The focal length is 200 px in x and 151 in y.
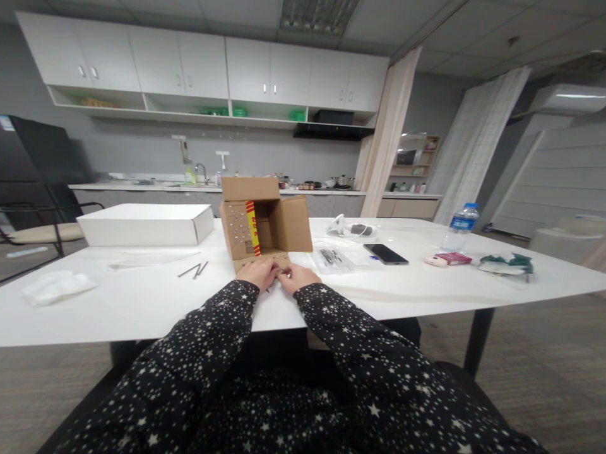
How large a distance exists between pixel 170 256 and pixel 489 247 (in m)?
1.105

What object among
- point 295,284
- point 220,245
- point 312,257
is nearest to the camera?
point 295,284

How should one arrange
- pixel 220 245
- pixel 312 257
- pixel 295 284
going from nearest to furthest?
pixel 295 284 → pixel 312 257 → pixel 220 245

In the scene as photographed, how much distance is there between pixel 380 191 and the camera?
91.92 inches

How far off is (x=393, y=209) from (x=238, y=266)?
125.41 inches

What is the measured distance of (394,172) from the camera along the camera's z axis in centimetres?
303.7

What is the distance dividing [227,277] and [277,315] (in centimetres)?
20.6

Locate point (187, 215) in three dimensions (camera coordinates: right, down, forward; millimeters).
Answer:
(-398, -49, 664)

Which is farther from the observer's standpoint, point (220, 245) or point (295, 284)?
point (220, 245)

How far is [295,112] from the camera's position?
2.175 m

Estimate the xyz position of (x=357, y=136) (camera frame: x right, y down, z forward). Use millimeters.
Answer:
(667, -1493, 2533)

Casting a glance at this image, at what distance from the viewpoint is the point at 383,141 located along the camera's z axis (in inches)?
86.42

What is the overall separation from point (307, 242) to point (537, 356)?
1663 mm

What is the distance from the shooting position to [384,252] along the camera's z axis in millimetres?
698

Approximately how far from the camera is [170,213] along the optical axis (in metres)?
0.666

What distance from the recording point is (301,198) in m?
0.511

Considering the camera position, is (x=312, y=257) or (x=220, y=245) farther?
(x=220, y=245)

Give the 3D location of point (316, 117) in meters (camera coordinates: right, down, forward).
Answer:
(0.142, -1.589, 2.225)

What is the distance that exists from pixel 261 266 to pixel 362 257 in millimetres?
353

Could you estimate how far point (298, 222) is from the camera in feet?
1.703

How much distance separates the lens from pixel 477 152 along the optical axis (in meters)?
2.576

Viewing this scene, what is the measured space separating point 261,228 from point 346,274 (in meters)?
0.348
